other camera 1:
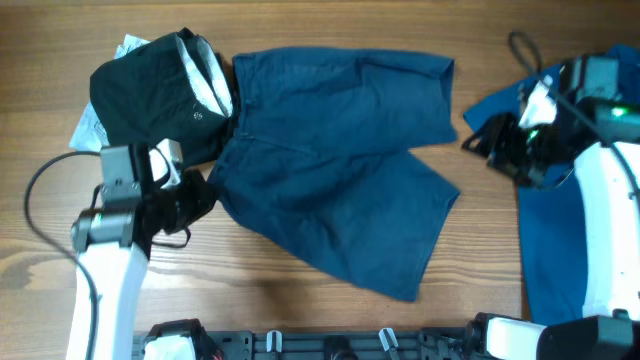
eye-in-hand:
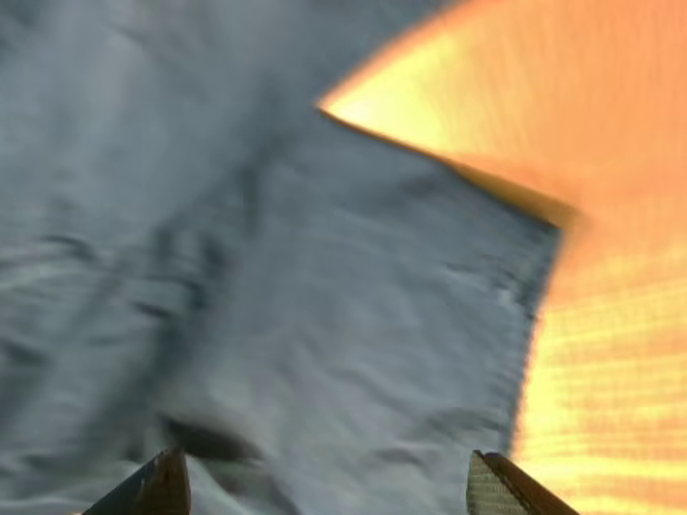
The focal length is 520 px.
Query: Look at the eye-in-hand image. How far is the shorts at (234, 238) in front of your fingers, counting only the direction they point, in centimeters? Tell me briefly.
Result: About 24.4 centimetres along the axis.
